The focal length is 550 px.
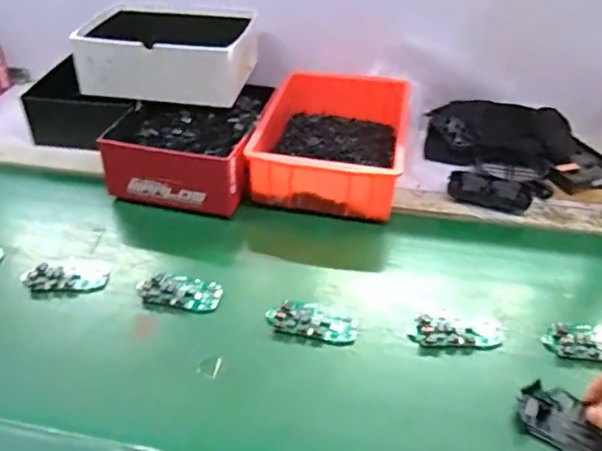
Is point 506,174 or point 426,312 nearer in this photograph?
point 426,312

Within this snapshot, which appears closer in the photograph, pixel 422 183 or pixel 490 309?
pixel 490 309

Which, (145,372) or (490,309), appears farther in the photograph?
(490,309)

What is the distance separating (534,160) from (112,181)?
613mm

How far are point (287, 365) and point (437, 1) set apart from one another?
69.0 cm

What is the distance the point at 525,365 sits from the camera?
574mm

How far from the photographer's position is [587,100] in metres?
0.907

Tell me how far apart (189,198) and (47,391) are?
30.6 centimetres

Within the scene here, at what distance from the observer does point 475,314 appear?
63.6 centimetres

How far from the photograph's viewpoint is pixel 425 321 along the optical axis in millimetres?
610

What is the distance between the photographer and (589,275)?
0.725 m

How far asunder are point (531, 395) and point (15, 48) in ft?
4.496

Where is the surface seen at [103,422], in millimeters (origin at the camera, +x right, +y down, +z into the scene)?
(-187, 186, 513)

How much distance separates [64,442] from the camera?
492mm

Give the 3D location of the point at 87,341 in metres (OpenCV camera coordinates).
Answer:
(-0.233, 0.127, 0.593)

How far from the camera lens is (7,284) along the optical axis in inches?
25.37

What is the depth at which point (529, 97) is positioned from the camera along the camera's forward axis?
3.066 ft

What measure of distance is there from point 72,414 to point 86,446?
0.130 feet

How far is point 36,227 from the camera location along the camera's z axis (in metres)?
0.775

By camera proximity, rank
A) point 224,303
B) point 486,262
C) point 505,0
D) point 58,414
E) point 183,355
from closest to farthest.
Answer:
point 58,414, point 183,355, point 224,303, point 486,262, point 505,0

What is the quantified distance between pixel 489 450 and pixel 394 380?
10.5 centimetres

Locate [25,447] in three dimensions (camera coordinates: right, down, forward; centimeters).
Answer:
(-24.7, 19.9, 48.4)

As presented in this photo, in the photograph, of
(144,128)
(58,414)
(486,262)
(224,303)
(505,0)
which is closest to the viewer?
(58,414)
